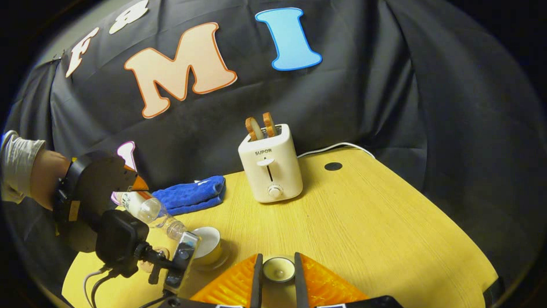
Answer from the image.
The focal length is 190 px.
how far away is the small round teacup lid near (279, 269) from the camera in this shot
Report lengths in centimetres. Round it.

12 centimetres

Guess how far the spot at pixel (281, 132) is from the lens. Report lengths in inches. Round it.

19 inches

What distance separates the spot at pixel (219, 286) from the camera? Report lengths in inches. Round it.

3 inches

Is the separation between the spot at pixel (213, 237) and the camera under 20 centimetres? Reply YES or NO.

NO

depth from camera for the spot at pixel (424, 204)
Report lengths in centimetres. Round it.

27 centimetres

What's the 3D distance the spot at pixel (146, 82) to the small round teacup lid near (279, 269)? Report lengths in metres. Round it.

0.78 metres

